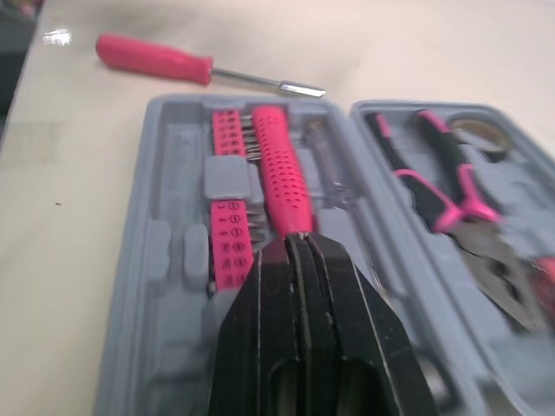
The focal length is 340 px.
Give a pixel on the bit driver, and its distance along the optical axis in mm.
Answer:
(281,178), 174 mm

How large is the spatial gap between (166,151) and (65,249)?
0.237 ft

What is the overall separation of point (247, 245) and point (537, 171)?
7.65 inches

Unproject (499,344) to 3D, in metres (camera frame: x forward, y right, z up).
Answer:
(0.136, 0.089, -0.054)

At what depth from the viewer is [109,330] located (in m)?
0.114

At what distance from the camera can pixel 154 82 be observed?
259 millimetres

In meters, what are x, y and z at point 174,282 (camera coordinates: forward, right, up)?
(0.139, -0.042, -0.029)

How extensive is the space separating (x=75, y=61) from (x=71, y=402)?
0.254 meters

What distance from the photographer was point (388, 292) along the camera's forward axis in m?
0.146

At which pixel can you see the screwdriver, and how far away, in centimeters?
(155, 61), 26.2 centimeters

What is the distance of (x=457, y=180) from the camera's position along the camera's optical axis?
0.192m

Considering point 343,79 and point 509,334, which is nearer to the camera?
point 509,334

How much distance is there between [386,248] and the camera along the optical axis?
15.8cm

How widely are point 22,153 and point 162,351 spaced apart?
0.150 m

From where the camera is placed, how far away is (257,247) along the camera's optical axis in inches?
6.01

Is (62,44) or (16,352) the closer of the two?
(16,352)

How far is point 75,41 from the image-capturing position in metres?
0.288

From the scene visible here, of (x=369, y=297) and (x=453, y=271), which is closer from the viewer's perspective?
(x=369, y=297)

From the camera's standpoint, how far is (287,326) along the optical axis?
0.060 m
